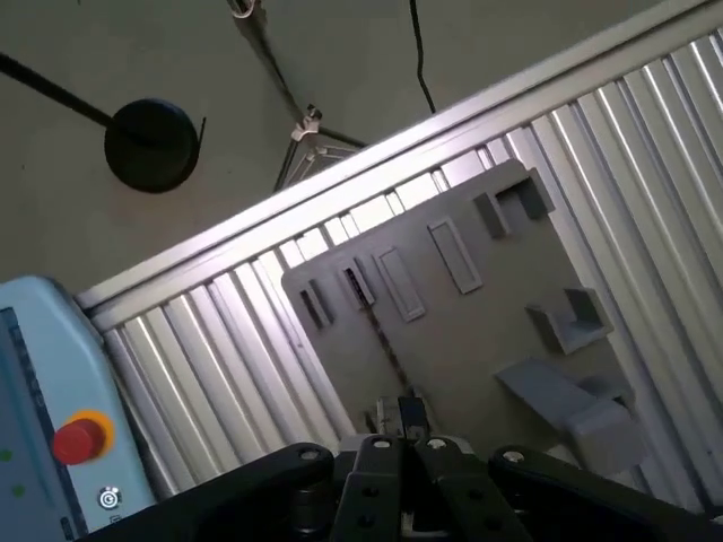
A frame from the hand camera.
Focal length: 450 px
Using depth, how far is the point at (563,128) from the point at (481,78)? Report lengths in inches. approximately 34.8 inches
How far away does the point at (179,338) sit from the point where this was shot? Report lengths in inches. approximately 13.9 inches
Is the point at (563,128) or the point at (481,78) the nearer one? the point at (563,128)
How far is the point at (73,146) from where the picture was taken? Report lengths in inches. approximately 45.5 inches
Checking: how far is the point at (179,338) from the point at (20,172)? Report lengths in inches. approximately 45.3 inches
